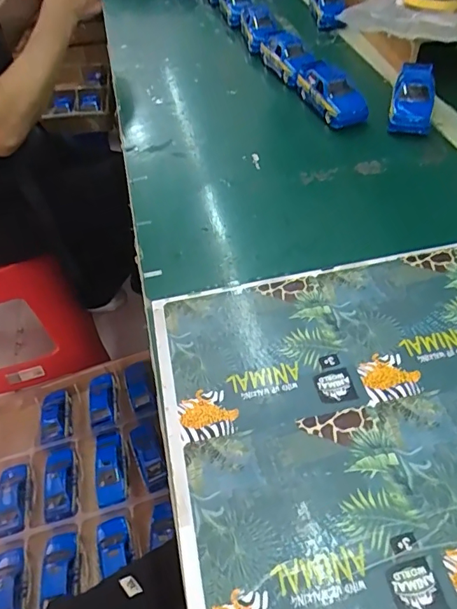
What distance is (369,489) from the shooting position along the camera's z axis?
0.316m

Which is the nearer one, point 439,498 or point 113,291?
point 439,498

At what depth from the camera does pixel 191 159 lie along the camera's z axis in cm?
58.7

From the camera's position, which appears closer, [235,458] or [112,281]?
[235,458]

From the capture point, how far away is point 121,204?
34.98 inches

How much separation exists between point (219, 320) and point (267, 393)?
0.269ft

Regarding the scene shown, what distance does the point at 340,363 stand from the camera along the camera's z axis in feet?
1.256

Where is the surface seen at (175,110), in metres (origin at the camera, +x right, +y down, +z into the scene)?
(-0.074, -0.269, 0.663)

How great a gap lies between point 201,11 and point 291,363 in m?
0.790

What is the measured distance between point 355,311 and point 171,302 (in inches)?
6.46

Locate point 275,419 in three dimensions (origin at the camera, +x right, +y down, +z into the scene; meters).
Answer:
(0.035, 0.086, 0.354)

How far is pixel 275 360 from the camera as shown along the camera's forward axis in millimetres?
388

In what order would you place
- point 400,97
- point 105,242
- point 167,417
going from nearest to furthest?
point 167,417 → point 400,97 → point 105,242

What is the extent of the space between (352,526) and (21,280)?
76.9 cm

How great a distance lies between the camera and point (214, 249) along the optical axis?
471mm

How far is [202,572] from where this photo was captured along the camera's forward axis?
0.961 ft

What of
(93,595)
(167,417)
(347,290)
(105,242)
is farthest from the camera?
(105,242)

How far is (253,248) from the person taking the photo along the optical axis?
0.481m

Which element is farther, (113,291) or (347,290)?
(113,291)

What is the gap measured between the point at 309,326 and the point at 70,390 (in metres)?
0.690

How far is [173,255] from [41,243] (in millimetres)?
504

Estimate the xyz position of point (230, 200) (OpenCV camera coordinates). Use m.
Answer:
(0.002, -0.115, 0.526)

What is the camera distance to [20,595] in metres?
0.673
